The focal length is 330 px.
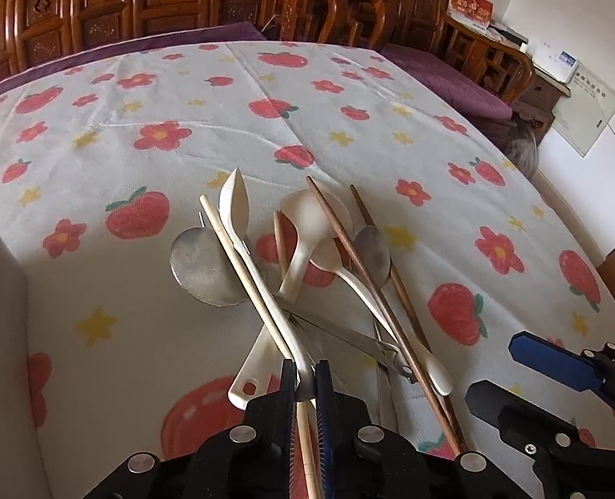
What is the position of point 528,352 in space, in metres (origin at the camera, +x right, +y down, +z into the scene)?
(0.121, 0.052, 0.143)

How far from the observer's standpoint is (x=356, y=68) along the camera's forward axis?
49.4cm

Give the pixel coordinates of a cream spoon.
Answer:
[236, 203]

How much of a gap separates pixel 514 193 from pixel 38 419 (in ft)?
1.609

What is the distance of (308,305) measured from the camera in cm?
19.5

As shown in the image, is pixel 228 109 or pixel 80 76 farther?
pixel 80 76

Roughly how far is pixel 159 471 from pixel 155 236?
0.172m

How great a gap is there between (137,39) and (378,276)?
1.093 meters

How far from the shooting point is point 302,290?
7.88 inches

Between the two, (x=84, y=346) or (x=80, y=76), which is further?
(x=80, y=76)

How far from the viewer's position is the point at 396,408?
6.38 inches

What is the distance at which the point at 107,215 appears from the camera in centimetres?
20.9

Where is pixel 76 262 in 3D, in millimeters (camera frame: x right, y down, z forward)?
(-154, 4, 180)

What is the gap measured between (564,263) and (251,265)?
0.338 metres

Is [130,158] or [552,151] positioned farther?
[552,151]

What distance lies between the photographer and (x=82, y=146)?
0.256m

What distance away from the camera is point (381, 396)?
0.165m

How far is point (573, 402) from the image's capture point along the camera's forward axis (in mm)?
180
